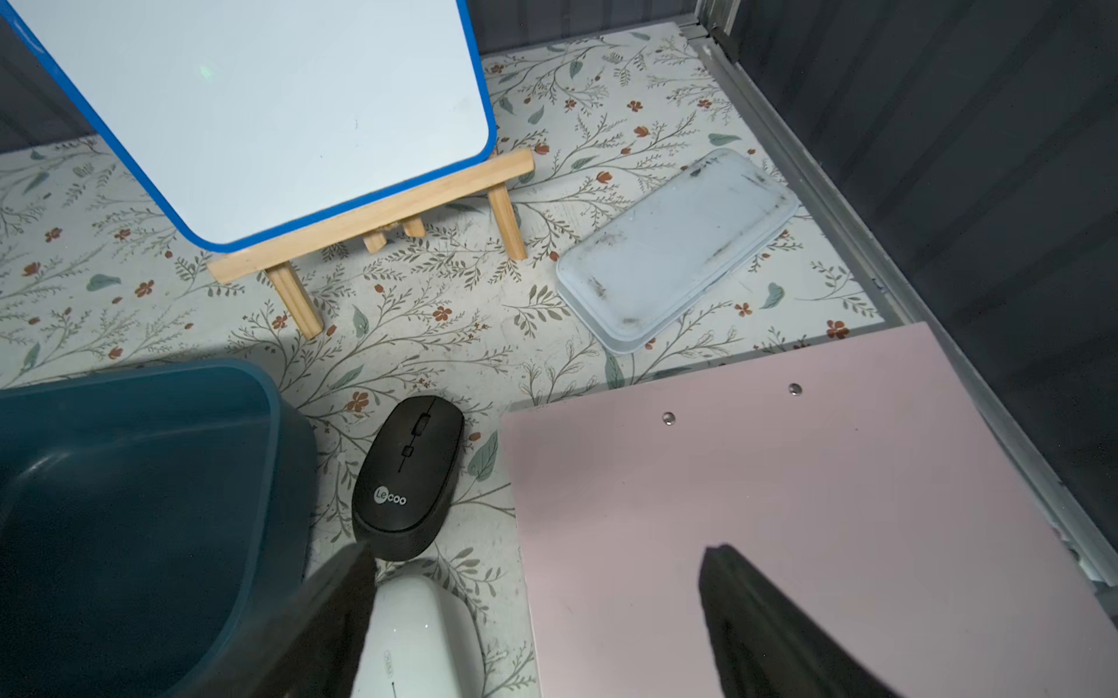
<question>What's the minimum gripper opening that fits around the black mouse at pixel (409, 469)?</question>
<answer>60mm</answer>
<question>Looking at this photo, what's the depth of the white mouse at pixel (421, 655)?</question>
<answer>202mm</answer>
<question>How far is the black mouse at pixel (409, 469) from me, looking through this camera?</question>
<answer>246mm</answer>
